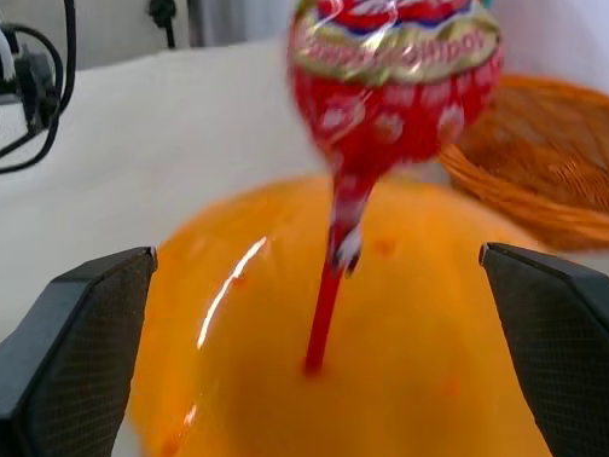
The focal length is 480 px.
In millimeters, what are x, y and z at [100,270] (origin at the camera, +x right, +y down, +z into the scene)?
(-34, 7, 79)

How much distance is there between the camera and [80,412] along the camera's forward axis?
0.066 metres

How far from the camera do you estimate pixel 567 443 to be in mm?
74

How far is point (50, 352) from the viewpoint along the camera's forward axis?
6.1 centimetres

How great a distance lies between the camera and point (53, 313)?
67mm

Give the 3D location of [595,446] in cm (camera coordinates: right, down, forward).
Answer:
(4.2, 3.1, 6.9)

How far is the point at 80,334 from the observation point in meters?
0.067

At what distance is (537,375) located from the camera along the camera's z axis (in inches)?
3.25

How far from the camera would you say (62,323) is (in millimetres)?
65

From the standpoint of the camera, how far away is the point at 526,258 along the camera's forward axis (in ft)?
0.290

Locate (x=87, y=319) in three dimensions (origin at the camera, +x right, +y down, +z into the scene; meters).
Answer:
(-0.032, 0.013, 0.069)

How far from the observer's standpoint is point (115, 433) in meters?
0.081
